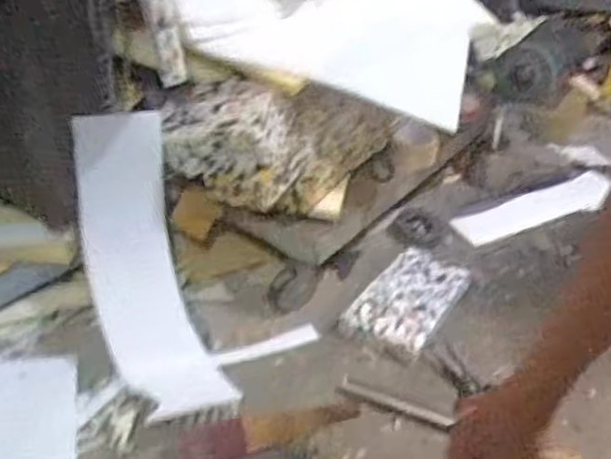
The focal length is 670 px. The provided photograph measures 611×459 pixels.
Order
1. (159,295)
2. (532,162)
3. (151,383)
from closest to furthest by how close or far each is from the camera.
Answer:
(151,383) → (159,295) → (532,162)

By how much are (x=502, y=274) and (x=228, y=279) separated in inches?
23.13

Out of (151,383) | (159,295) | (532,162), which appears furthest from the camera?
(532,162)

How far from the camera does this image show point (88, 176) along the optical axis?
1.074 m

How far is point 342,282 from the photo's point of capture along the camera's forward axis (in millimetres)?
1324

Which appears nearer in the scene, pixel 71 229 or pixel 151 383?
pixel 151 383

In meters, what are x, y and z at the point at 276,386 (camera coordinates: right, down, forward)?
(-0.048, 0.262, 1.116)

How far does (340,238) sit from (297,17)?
0.414 meters

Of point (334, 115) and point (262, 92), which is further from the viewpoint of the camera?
point (334, 115)

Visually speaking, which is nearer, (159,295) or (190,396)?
(190,396)

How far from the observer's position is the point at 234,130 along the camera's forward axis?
1063 mm

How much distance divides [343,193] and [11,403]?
0.649 m

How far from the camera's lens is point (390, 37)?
1.510 meters

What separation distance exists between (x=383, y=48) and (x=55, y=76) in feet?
2.431

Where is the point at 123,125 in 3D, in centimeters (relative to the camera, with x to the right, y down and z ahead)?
(-28.9, -16.6, 106.8)

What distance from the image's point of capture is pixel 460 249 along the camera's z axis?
4.743ft

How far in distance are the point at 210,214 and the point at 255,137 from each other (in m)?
0.218

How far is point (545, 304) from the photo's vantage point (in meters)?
1.376

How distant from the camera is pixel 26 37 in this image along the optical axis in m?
1.021

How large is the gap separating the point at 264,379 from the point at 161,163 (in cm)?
40.3

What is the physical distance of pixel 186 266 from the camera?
1261 millimetres

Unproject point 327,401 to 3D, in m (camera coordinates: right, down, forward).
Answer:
(0.037, 0.283, 1.097)

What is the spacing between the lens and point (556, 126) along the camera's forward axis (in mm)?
1854
